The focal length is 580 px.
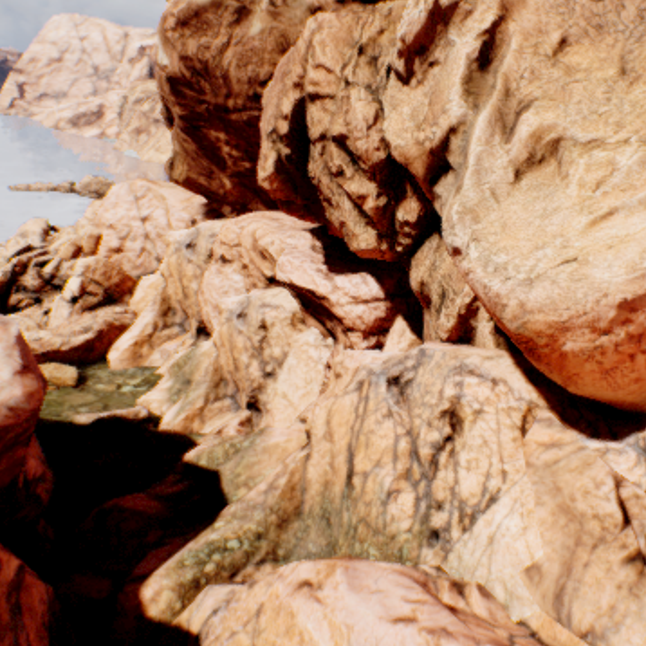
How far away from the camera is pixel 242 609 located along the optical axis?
556 inches

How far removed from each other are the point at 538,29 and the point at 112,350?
3388 cm

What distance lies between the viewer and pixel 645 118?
43.1 feet

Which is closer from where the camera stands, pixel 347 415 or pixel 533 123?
pixel 533 123

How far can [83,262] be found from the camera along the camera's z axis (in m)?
42.5

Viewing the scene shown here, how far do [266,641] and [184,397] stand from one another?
2054 cm

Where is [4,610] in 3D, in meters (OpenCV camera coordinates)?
(-5.60, 5.13, 12.18)

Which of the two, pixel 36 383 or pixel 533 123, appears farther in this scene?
pixel 36 383

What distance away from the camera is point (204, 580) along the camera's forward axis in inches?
663

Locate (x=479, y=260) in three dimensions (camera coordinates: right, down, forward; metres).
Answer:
(3.63, -1.45, 12.89)

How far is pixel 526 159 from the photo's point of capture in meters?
13.7

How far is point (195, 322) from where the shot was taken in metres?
39.3

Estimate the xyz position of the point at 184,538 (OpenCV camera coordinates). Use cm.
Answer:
(-378, 612, 1827)

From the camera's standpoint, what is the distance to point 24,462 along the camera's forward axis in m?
15.9

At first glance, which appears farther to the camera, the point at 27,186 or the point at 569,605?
the point at 27,186

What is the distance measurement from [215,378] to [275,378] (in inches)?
171

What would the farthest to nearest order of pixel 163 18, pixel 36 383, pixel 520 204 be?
pixel 163 18 > pixel 36 383 > pixel 520 204

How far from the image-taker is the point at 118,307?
42.3 metres

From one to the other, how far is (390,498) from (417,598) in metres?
2.84

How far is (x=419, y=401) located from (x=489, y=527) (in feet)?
12.3

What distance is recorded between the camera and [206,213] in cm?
4424

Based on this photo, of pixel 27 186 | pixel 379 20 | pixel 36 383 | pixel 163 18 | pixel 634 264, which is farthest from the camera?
pixel 27 186

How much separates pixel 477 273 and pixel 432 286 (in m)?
6.13
